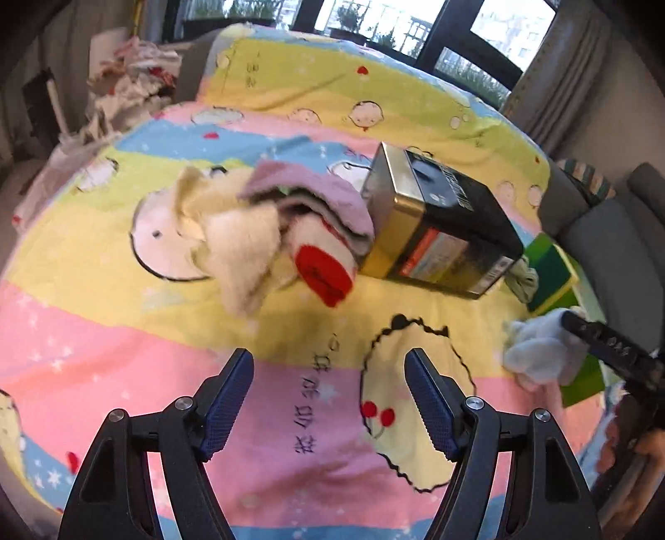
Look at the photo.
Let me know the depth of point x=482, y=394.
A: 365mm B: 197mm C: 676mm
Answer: B
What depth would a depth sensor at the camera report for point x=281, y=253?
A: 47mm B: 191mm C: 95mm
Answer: B
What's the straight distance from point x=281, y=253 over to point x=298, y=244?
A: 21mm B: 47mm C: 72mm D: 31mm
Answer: A
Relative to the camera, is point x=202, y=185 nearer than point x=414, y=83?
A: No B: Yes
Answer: B
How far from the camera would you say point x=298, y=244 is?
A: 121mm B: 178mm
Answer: B
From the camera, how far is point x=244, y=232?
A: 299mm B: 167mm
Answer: B
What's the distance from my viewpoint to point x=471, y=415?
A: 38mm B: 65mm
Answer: B
